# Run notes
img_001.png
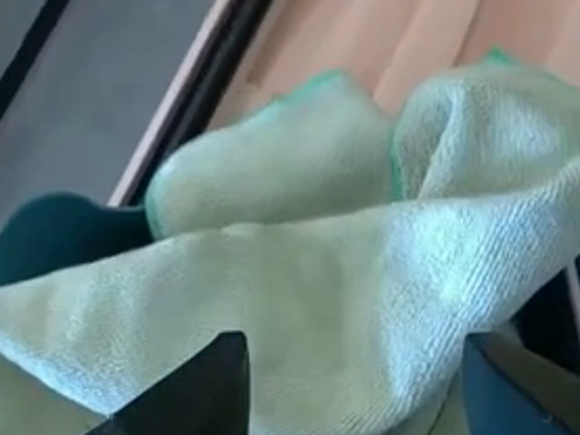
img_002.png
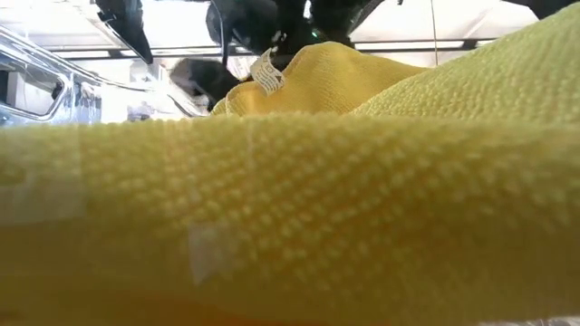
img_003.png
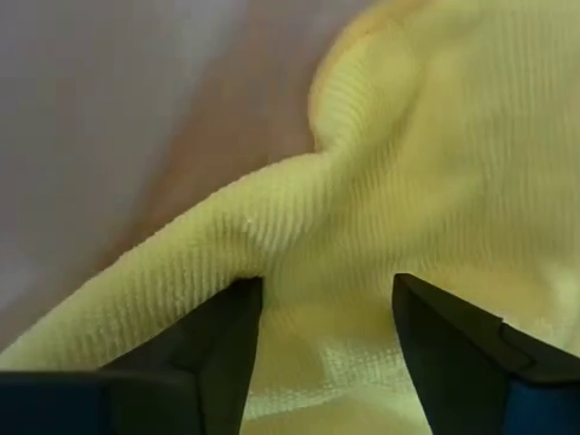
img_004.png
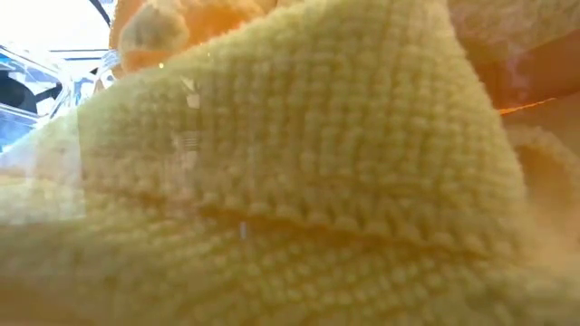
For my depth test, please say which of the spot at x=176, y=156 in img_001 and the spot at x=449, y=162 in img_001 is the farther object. It's the spot at x=176, y=156 in img_001.
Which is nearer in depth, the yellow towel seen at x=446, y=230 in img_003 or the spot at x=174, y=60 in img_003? Pretty sure it's the spot at x=174, y=60 in img_003.
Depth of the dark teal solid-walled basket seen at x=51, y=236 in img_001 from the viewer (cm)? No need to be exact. Approximately 34 cm.
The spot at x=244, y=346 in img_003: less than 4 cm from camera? No
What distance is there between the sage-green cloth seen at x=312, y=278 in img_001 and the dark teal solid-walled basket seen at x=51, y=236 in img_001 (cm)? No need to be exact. My estimate is 14 cm.
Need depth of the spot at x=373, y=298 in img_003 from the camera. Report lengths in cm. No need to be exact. 11 cm or so.
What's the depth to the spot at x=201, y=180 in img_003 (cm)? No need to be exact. 10 cm.
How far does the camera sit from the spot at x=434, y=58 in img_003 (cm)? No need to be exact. 11 cm, roughly.
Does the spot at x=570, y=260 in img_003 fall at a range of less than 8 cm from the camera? No
